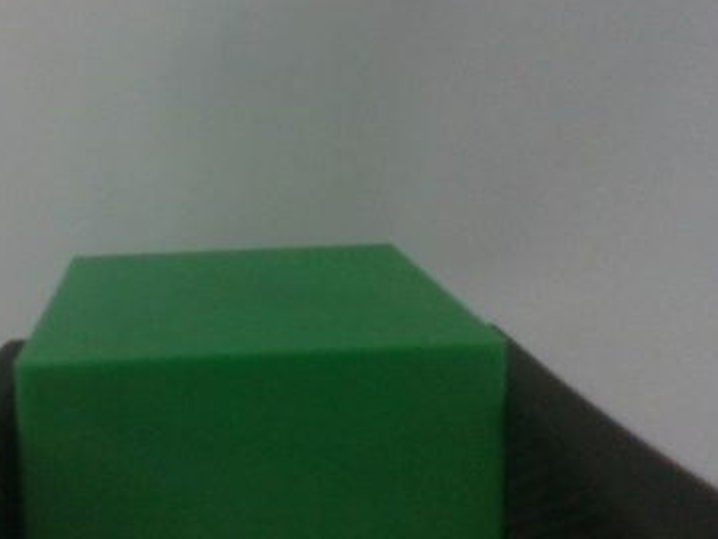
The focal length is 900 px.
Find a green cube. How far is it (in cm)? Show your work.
Pixel: (262, 386)
Edges: (18, 392), (503, 392)
Span in the image = 503 - 18 = 485 px
Actual span ≈ 5.3 cm
Distance from the camera = focal length · actual span / span in the image = 900 · 5.3 / 485 = 9.8 cm
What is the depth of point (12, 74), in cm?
16.7
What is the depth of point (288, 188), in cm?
16.9
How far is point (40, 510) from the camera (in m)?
0.099
